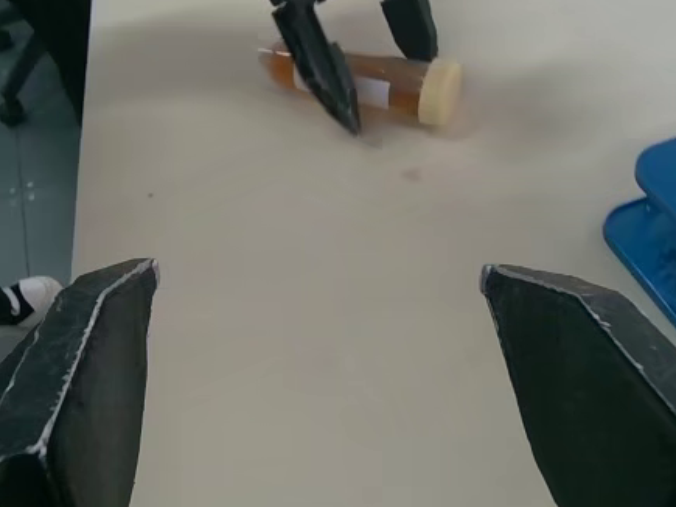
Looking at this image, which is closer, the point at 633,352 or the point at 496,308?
the point at 633,352

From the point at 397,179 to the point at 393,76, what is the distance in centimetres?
5.2

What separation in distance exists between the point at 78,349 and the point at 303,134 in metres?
0.265

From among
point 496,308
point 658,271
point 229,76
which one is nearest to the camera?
point 496,308

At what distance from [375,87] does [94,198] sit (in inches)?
6.05

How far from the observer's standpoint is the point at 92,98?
0.348 m

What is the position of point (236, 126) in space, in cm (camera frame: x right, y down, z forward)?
(-5.5, -6.9, 32.5)

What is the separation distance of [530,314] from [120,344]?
5.6cm

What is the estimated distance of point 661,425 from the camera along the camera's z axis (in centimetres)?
6.6

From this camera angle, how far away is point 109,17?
39.8 cm

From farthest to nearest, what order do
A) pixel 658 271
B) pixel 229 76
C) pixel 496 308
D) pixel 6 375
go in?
pixel 229 76 → pixel 658 271 → pixel 496 308 → pixel 6 375

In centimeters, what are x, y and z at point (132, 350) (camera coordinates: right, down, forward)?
(-2.8, 1.3, 8.4)

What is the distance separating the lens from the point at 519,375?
94mm

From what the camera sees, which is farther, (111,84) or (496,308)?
(111,84)

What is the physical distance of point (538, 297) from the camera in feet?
0.288

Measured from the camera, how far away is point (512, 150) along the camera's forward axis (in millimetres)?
307

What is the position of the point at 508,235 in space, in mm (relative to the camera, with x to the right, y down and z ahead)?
(75, -8, 280)

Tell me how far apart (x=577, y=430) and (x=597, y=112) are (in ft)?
0.902

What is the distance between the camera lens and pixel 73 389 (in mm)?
62

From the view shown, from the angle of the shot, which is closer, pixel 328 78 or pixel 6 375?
pixel 6 375

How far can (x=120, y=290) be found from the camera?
7.7cm

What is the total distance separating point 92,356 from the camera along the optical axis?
0.220ft
